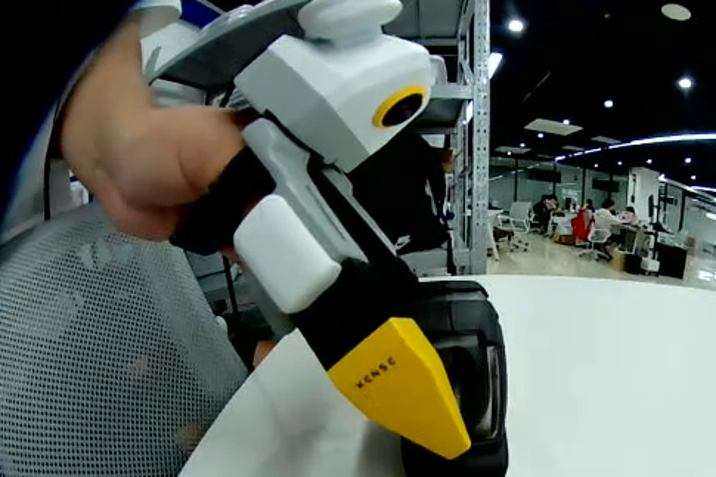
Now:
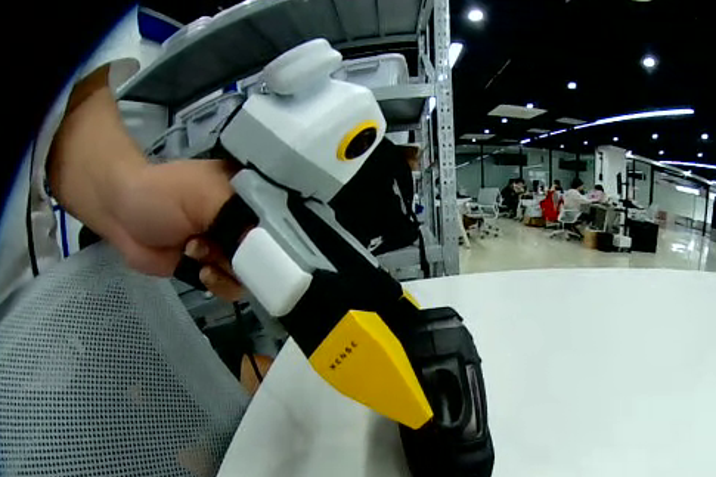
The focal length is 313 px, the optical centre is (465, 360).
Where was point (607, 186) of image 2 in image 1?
[638, 209]
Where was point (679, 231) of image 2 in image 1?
[707, 258]
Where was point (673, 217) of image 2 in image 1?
[702, 244]
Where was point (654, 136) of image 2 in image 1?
[687, 160]
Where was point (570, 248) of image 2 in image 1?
[598, 269]
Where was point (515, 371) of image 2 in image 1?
[537, 375]
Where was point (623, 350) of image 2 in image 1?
[654, 364]
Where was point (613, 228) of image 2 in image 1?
[642, 250]
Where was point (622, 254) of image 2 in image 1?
[649, 278]
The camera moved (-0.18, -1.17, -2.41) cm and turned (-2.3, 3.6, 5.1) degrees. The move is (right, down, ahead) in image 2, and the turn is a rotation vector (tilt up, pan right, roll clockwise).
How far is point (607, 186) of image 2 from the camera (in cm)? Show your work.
Same point in image 1: (638, 209)
Lens distortion: too large to triangulate
Depth by eye ≈ 494.4 cm
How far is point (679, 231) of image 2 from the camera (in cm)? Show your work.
Same point in image 1: (707, 258)
Lens distortion: too large to triangulate
Depth by eye ≈ 454.1 cm
